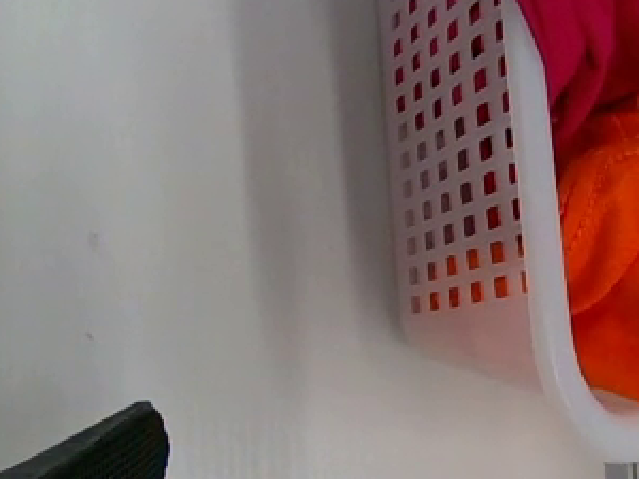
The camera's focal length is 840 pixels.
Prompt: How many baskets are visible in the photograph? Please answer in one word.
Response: One

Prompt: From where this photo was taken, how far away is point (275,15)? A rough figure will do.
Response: approximately 31 centimetres

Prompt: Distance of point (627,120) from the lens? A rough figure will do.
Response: approximately 24 centimetres

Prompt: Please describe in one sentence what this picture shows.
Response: The picture shows a white perforated plastic basket holding magenta and orange fabric on a plain white surface, with a dark gripper tip at the lower left.

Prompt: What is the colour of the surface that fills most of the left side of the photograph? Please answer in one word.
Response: White

